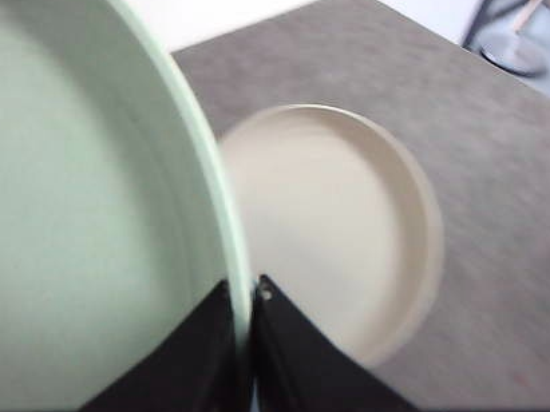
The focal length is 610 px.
the depth at the point at [285, 228]? Roughly is fine.
Answer: 48 centimetres
the depth at the point at [36, 315]? Roughly is fine.
Answer: 17 centimetres
the depth at the point at [121, 368]? Roughly is fine.
Answer: 16 centimetres
the depth at the point at [119, 242]? Roughly is fine.
Answer: 16 centimetres
the depth at the point at [32, 276]? Roughly is fine.
Answer: 17 centimetres
